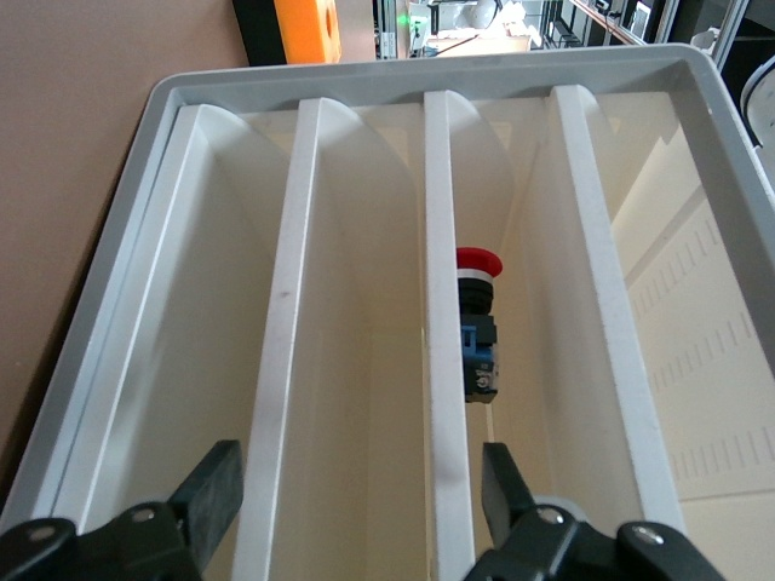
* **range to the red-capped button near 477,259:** 24.9 centimeters
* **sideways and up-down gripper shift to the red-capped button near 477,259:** right: 5.6 centimeters and up: 7.4 centimeters
